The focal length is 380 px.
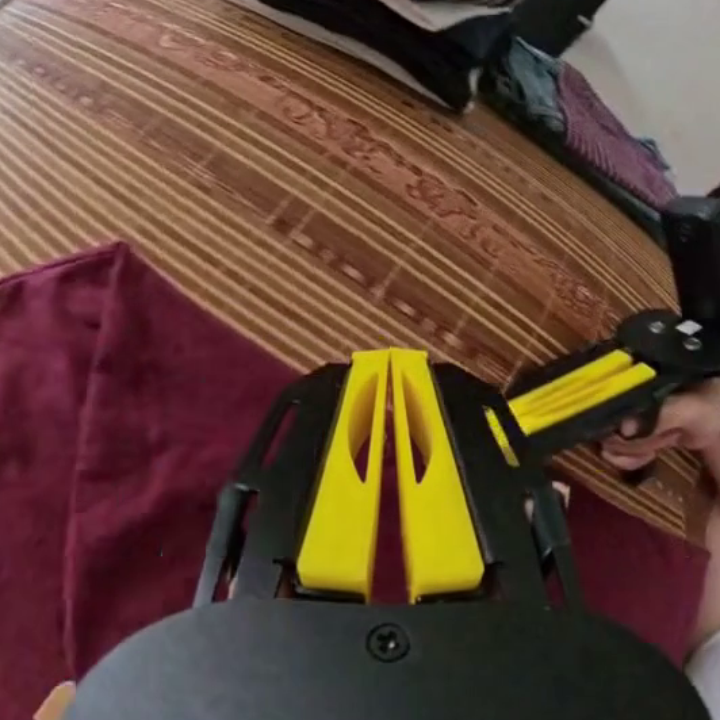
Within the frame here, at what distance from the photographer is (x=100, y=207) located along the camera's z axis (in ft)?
0.760

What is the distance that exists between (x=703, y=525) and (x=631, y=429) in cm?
31.4

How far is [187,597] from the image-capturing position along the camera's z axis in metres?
0.168

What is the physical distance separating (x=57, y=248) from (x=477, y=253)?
0.326 meters

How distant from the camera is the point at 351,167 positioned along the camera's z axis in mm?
294

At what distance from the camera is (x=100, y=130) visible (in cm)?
25.0

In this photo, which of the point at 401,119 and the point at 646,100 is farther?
the point at 646,100

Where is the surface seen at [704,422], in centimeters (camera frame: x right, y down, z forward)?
(27.6, 5.3, 22.6)

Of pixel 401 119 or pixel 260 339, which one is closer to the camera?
pixel 260 339

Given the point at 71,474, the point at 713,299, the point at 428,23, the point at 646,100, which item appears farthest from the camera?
the point at 646,100

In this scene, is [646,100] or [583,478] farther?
[646,100]

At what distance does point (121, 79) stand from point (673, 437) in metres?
0.584

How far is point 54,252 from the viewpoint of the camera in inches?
8.19

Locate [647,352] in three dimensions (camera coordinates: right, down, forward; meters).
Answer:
(0.223, -0.005, 0.244)

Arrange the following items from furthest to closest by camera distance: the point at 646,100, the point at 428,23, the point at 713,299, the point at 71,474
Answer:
the point at 646,100
the point at 428,23
the point at 713,299
the point at 71,474

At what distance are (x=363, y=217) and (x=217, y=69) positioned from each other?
211 millimetres

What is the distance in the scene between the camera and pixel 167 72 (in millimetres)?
270

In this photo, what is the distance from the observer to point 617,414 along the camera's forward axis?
0.223 m

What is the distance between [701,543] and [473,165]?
0.537m

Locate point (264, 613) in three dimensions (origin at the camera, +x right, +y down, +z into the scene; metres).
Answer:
(-0.015, 0.039, 0.050)

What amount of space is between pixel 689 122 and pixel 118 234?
10.608ft

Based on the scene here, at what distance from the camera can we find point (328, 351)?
26.0 centimetres

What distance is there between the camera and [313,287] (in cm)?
27.3
